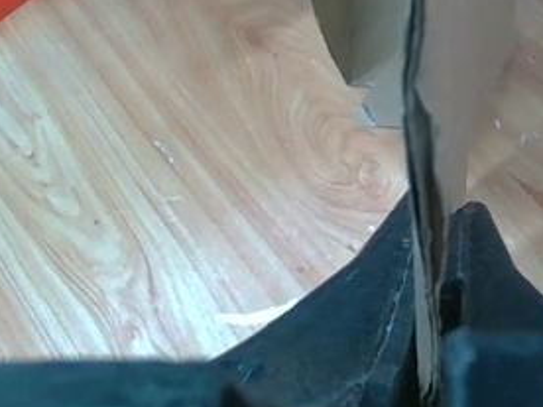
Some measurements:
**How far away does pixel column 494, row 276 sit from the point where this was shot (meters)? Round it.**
0.10 m.

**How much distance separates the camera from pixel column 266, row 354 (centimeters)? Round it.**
8 cm.

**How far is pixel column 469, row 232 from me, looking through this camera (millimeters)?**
118 mm.

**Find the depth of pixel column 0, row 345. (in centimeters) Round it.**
31 cm.

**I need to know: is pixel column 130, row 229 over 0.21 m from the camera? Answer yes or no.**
Yes.

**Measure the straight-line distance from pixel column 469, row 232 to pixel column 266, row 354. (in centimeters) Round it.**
5 cm.

